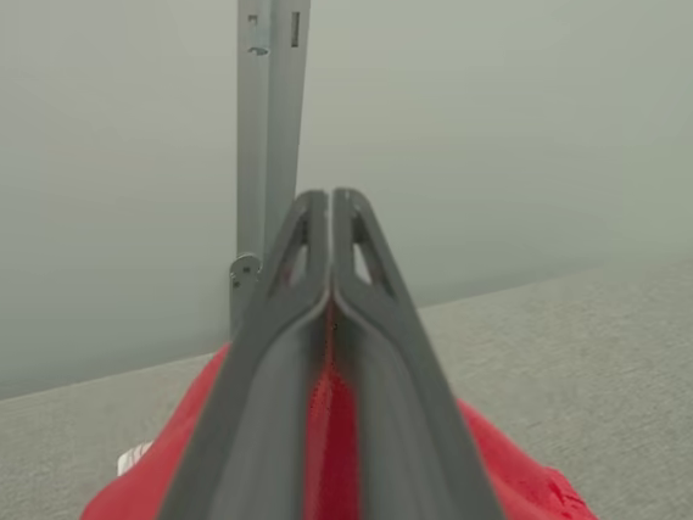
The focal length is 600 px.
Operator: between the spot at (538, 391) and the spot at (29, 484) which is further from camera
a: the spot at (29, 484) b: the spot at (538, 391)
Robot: b: the spot at (538, 391)
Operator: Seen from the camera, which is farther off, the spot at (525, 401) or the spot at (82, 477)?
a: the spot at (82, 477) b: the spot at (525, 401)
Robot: b: the spot at (525, 401)
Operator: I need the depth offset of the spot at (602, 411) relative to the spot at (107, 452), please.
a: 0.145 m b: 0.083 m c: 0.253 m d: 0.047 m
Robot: d: 0.047 m
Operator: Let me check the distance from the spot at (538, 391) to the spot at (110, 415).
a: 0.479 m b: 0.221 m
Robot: b: 0.221 m
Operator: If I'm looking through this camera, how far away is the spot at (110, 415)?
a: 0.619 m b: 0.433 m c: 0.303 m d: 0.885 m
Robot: c: 0.303 m
